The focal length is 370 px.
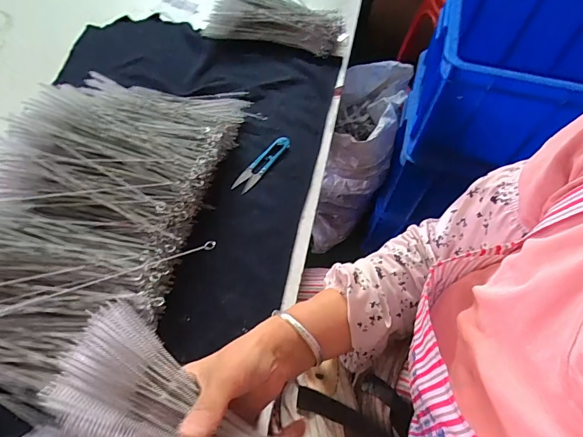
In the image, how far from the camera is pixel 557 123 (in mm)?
645

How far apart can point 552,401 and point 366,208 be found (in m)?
0.935

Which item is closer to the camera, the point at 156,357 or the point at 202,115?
the point at 156,357

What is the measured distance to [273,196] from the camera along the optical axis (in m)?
0.532

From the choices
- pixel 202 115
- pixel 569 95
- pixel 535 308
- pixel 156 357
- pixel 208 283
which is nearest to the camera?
pixel 535 308

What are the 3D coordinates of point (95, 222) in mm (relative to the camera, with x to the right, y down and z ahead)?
(-226, 5, 407)

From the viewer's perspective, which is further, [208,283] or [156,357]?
[208,283]

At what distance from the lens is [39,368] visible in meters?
0.354

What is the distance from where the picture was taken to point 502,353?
0.234 meters

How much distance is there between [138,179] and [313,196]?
0.237m

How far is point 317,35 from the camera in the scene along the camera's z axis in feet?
2.224

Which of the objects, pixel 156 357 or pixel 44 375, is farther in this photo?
pixel 44 375

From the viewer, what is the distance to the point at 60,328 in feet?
1.200

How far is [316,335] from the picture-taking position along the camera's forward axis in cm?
33.1

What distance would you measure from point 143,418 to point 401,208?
85.6cm

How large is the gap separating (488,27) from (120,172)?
88.8 centimetres

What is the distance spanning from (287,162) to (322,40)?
0.905 feet

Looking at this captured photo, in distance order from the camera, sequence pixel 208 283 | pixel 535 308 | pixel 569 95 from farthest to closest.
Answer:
pixel 569 95, pixel 208 283, pixel 535 308

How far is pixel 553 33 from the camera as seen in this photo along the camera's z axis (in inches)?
34.34

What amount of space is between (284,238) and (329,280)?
127 mm

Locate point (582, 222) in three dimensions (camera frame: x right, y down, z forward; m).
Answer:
(0.159, 0.002, 0.218)

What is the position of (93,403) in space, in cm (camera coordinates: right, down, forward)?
(-13.8, 12.9, 24.8)

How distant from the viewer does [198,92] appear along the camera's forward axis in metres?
0.627
